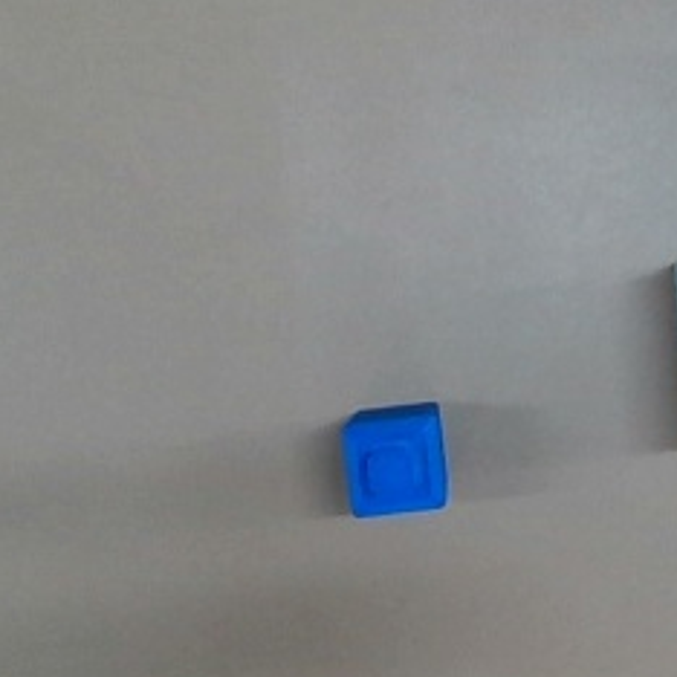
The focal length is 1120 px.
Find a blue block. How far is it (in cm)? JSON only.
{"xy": [394, 449], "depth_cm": 52.2}
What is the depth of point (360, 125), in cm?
59.1
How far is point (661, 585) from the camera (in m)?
0.613
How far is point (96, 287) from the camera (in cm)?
59.4
